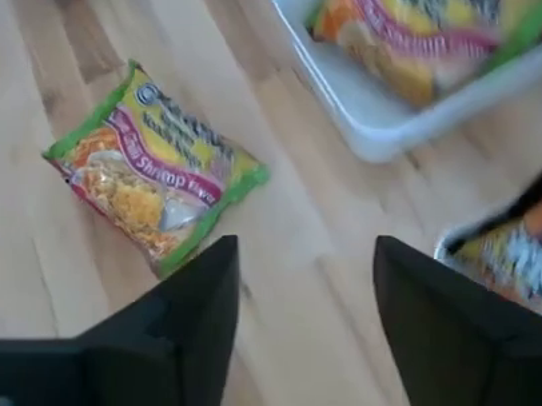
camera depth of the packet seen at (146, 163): 317mm
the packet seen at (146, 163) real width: 96mm
